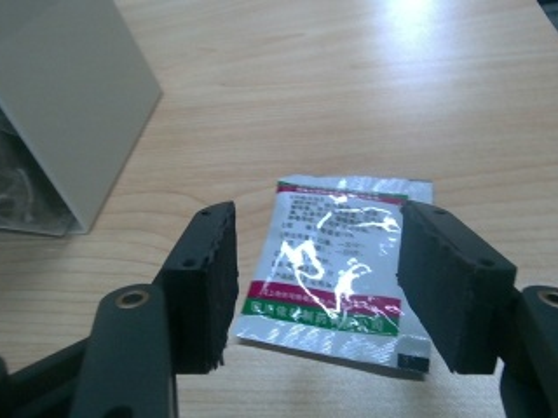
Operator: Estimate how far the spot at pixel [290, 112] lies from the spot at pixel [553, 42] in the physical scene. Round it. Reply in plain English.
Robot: A straight line from the spot at pixel [553, 42] to the spot at pixel [290, 112] would be 6 inches long.
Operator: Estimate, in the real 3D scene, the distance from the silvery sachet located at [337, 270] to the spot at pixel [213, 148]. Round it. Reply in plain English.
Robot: The estimated distance from the spot at pixel [213, 148] to the silvery sachet located at [337, 270] is 4 inches.
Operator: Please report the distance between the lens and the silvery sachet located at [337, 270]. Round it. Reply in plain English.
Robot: The silvery sachet located at [337, 270] sits 6 inches from the camera.
